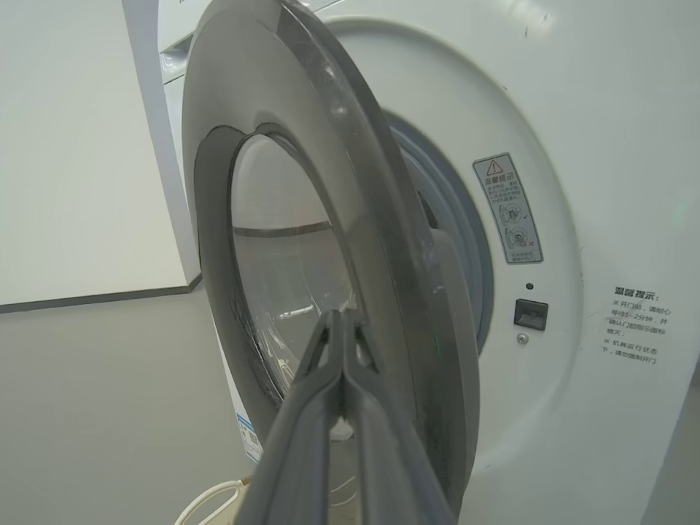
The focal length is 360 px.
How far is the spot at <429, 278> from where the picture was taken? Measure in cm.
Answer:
12
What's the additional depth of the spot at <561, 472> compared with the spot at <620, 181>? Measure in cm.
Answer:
7
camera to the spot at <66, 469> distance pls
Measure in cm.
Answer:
68
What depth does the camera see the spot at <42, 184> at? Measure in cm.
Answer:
123
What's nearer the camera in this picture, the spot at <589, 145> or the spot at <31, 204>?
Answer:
spot at <589, 145>
